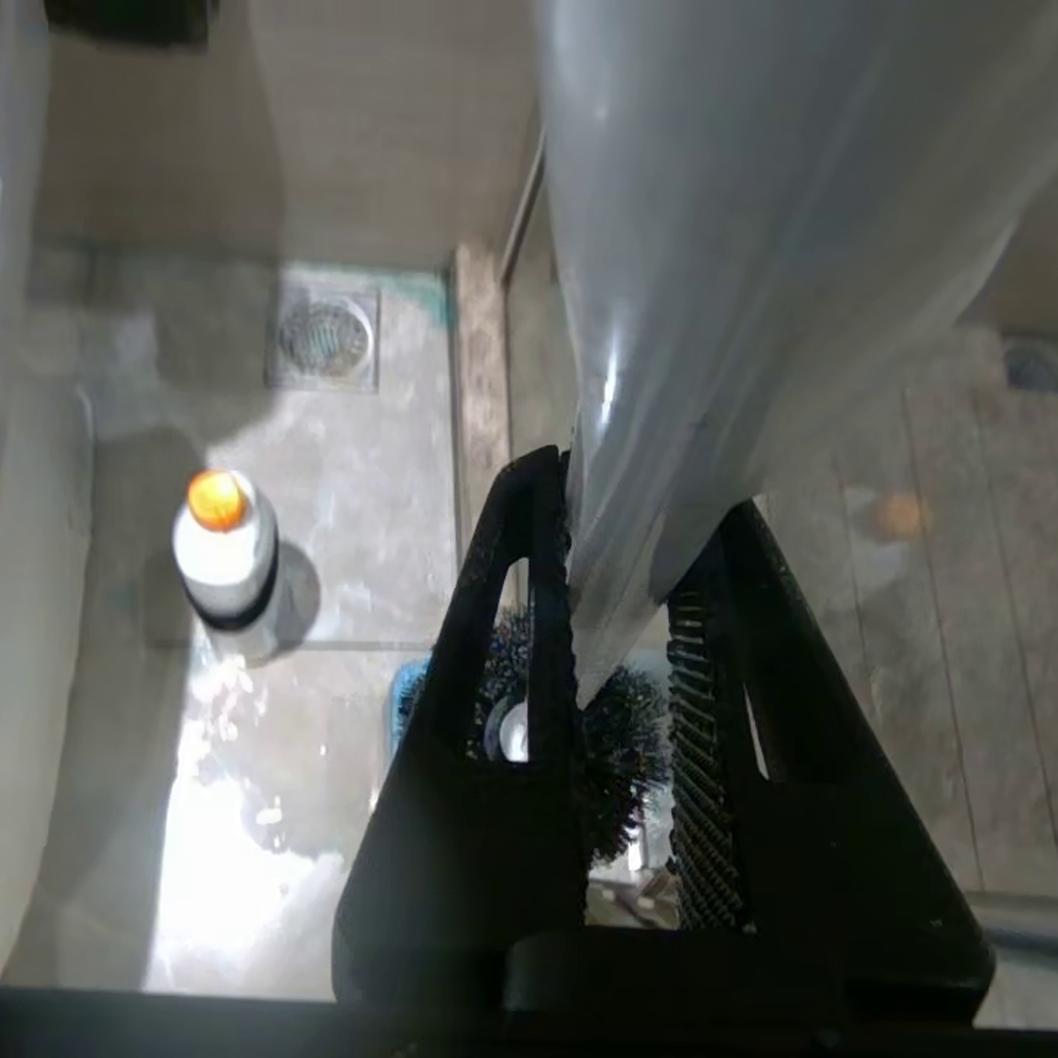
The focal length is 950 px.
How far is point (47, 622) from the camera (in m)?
0.665
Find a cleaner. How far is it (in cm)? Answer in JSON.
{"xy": [228, 519], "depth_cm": 53.6}
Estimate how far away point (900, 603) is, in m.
0.895
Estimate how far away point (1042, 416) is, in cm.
100.3
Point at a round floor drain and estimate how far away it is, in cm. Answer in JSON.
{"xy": [325, 340], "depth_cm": 88.4}
